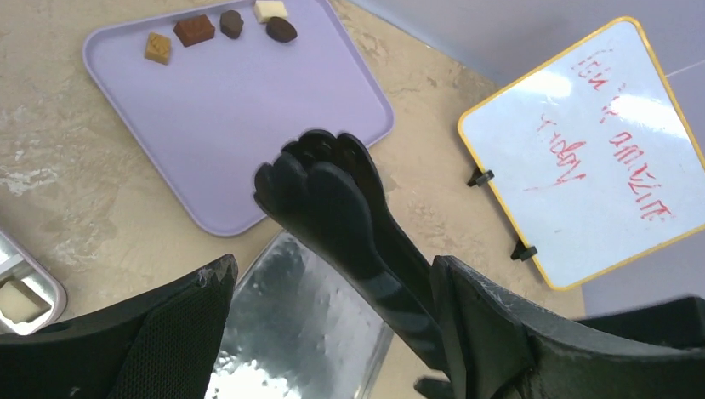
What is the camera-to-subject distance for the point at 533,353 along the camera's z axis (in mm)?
74

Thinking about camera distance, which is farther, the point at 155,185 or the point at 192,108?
the point at 192,108

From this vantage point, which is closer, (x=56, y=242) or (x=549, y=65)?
(x=56, y=242)

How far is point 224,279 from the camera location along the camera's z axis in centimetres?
13.2

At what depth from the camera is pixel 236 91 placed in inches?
15.67

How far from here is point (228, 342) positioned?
332 mm

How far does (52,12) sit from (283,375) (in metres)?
0.386

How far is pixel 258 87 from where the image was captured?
41.4cm

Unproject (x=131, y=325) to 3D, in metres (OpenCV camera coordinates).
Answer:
(-0.048, 0.028, 0.080)

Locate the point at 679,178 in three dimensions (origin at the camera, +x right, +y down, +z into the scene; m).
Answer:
(0.492, -0.032, 0.531)

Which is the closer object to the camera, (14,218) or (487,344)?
(487,344)

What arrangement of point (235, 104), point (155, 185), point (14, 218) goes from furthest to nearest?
point (235, 104) → point (155, 185) → point (14, 218)

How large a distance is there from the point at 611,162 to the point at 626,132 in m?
0.048

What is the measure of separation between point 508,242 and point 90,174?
579mm

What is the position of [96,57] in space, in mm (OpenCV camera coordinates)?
(-229, -127, 330)

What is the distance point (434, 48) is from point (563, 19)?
204 mm

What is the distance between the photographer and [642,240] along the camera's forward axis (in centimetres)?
56.3

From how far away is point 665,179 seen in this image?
53.6 cm

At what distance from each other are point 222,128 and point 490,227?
0.437 meters

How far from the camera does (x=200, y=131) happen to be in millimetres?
366

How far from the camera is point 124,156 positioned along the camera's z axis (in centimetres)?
32.6

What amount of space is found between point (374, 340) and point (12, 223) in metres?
0.345

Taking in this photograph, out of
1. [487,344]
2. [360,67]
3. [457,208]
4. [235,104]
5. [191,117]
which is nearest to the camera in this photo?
[487,344]
